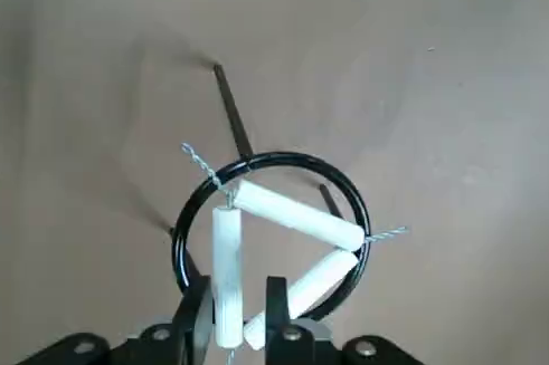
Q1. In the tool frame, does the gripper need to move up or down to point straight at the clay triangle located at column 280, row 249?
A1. down

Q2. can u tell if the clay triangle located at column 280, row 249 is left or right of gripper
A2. right

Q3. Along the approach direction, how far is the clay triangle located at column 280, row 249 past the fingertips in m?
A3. 0.160

